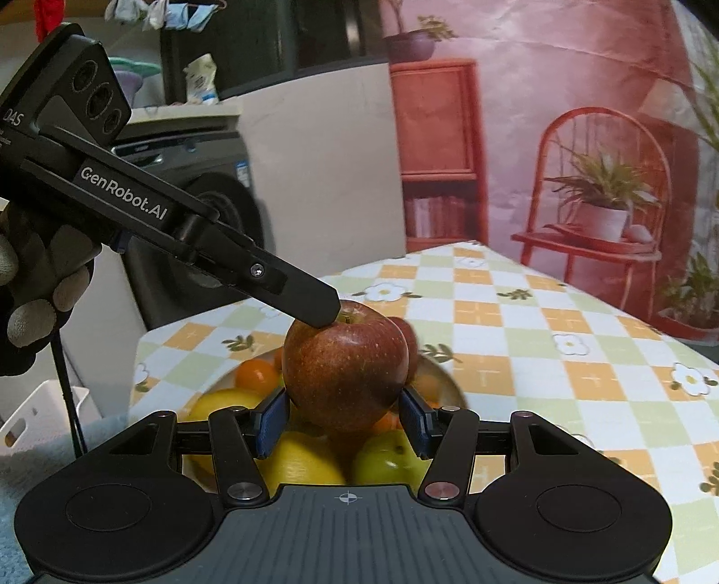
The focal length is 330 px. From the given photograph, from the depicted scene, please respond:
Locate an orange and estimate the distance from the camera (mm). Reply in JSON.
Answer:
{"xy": [257, 374], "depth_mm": 243}

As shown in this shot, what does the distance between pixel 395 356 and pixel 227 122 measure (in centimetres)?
129.3

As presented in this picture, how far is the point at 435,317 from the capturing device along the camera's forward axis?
35.9 cm

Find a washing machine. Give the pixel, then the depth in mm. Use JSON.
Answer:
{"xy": [238, 196], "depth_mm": 1090}

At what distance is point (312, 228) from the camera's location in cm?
123.9

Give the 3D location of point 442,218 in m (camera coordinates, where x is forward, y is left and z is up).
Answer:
(0.765, -0.238, 0.232)

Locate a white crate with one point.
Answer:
[40,413]

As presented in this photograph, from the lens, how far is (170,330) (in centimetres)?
40.0

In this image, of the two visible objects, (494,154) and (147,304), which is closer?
(494,154)

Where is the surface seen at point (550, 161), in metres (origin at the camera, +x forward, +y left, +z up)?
(0.608, -0.475, 0.352)

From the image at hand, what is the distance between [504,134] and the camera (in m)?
0.619

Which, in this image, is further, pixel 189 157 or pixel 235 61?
pixel 235 61

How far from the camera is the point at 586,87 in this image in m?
0.477

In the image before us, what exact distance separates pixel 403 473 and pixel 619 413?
0.197m

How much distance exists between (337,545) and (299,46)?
1490 millimetres

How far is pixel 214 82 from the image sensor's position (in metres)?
1.147

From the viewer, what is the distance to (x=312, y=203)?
1.188m

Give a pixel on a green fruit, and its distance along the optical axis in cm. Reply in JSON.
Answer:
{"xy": [390, 457], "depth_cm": 15.4}

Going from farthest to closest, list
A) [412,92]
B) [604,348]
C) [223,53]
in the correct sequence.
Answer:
[223,53], [412,92], [604,348]

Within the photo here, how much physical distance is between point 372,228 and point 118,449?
1.146m

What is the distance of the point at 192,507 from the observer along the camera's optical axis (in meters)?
0.048
